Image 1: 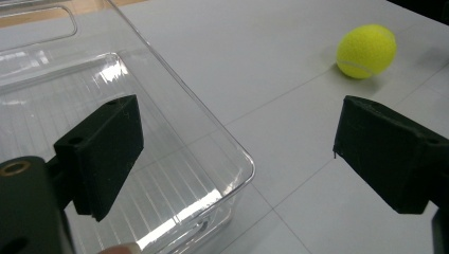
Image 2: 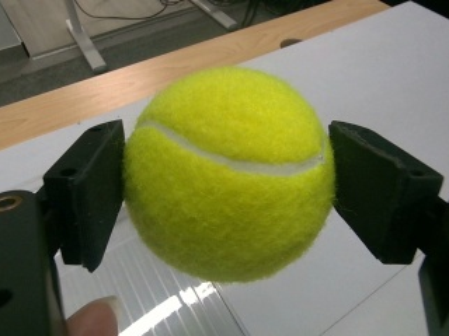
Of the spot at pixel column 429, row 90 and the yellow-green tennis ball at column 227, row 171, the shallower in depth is the yellow-green tennis ball at column 227, row 171.
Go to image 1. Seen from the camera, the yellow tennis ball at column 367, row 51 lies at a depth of 27.2 cm.
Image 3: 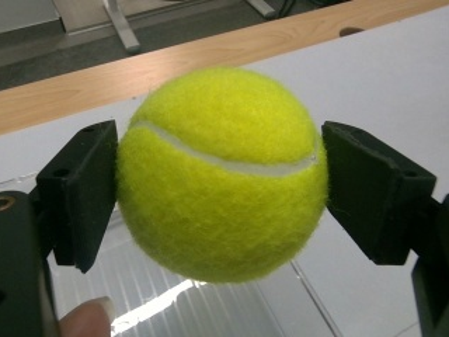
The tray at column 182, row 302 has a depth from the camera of 20.9 cm.
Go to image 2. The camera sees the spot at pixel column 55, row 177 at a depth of 6.9 cm.
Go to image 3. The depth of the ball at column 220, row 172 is 6.4 cm.
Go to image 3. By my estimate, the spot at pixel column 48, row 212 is 7.1 cm from the camera.
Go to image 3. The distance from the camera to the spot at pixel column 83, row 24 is 160.4 cm.
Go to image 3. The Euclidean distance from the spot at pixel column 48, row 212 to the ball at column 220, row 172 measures 4.4 cm.
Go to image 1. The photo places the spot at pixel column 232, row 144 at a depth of 13.4 cm.
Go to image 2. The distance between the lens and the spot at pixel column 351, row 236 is 27.0 cm.
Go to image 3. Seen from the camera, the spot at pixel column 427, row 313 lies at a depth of 6.9 cm.
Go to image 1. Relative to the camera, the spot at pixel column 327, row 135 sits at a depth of 24.4 cm.
